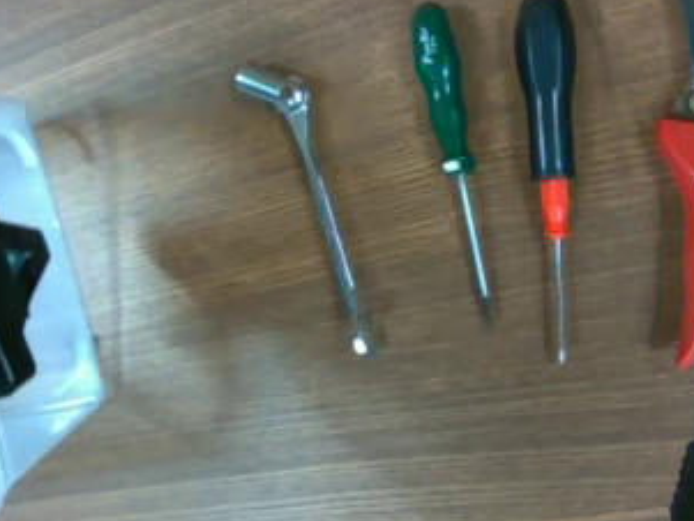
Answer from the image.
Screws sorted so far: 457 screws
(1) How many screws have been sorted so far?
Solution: So far, 457 screws have been sorted.
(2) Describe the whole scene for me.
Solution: Several hand tools lie spread out on a brown wooden surface, including a shiny metal wrench and two screwdrivers, one green and one black and red. Part of a red-handled tool shows at the right edge. At the left edge there is a pale, shiny object with something black in front of it.
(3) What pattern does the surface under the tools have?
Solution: Wood grain
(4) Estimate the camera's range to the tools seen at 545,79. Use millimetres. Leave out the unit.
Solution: 291
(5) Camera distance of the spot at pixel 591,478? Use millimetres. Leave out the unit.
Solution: 312
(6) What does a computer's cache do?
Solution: It keeps recently or often used data close at hand so the computer can get it faster.
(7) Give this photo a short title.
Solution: Hand tools on a wooden surface
